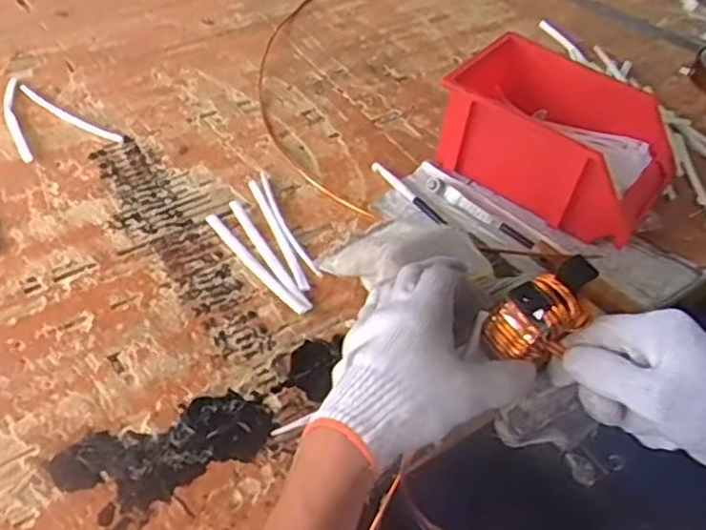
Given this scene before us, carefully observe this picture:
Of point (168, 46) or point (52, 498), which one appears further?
point (168, 46)

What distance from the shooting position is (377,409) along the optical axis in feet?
1.313

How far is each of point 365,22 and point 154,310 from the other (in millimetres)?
579

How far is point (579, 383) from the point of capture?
0.460m

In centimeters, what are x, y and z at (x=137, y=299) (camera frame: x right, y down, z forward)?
(-20.4, 3.3, 64.5)

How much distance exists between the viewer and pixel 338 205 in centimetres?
74.5

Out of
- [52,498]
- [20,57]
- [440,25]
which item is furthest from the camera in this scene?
[440,25]

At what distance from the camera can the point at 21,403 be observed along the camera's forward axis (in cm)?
56.5

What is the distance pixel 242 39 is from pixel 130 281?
45.4 cm

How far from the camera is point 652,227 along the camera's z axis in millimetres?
744

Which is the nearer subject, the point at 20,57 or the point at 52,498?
the point at 52,498

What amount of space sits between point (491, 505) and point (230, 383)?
0.930ft

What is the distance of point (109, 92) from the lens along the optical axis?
85.9 cm

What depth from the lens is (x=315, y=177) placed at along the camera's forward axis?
77.9 centimetres

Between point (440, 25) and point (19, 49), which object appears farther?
point (440, 25)

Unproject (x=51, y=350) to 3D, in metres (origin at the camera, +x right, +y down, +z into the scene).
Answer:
(-0.266, 0.076, 0.602)

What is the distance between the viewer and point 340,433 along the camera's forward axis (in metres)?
0.392

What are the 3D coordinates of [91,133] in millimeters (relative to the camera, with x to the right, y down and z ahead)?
(-307, -154, 798)

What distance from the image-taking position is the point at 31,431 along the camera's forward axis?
1.809 ft

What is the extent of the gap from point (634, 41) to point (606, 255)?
42.3cm

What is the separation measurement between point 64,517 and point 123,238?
0.286m

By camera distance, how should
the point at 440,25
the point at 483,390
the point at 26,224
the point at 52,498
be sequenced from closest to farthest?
the point at 483,390 → the point at 52,498 → the point at 26,224 → the point at 440,25

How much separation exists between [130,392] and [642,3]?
0.958 m
